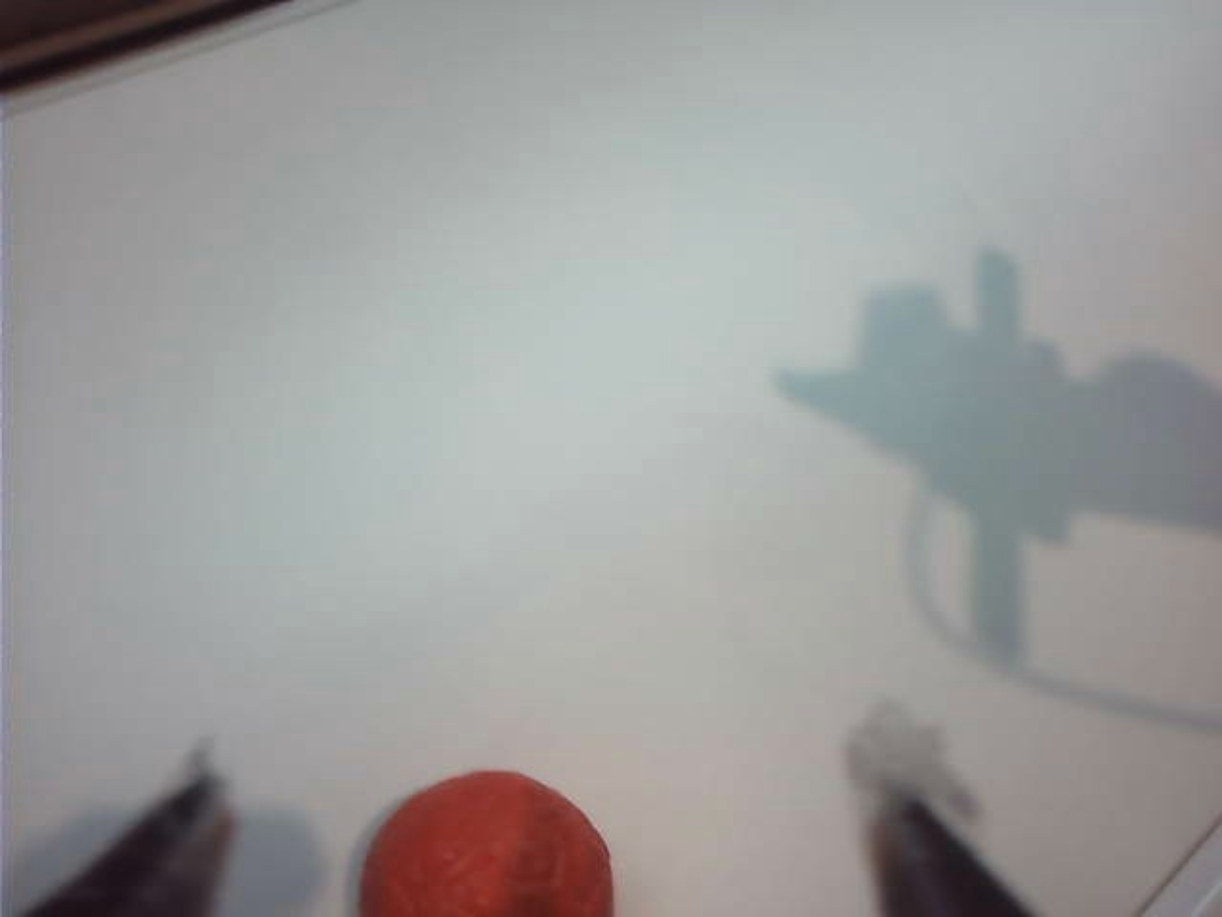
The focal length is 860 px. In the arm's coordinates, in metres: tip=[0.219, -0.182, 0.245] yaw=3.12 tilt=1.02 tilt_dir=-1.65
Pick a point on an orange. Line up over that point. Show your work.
Orange: at (489, 847)
Going straight down, the gripper lands at: (531, 890)
Gap right in the image: about -0.011 m
Gap up in the image: about 0.010 m
Image right, in the arm's axes = (cos(yaw), sin(yaw)) = (cos(3.12), sin(3.12)) = (-1.000, 0.022)
Image up, in the arm's axes = (-sin(yaw), cos(yaw)) = (-0.022, -1.000)
Move = gap right * image right + gap up * image up = -0.011 * (-1.000, 0.022) + 0.010 * (-0.022, -1.000) = (0.011, -0.010) m
Goal = tip + move = (0.219, -0.182) + (0.011, -0.010) = (0.230, -0.192) m
Distance to move = sqrt(0.011^2 + (-0.010)^2) = 0.015 m
Lined up before moving (within 0.02 m)? 0.015 < 0.02, so yes
